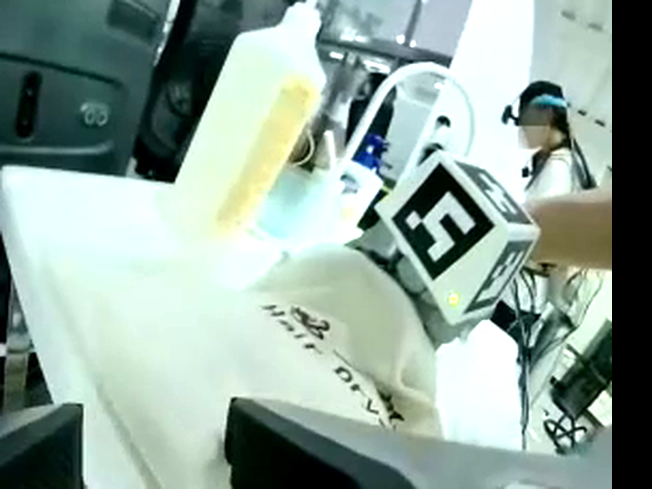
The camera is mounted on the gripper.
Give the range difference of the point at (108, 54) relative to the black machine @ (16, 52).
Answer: 12.7cm
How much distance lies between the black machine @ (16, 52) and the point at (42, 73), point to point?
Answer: 4.5cm
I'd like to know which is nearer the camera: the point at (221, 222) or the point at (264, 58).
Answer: the point at (264, 58)
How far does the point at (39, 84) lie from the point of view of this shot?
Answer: 27.2cm
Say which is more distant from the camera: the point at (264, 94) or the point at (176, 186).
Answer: the point at (176, 186)
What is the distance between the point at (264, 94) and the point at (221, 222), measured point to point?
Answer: 13.3cm
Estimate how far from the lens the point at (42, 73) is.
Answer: 26.8cm
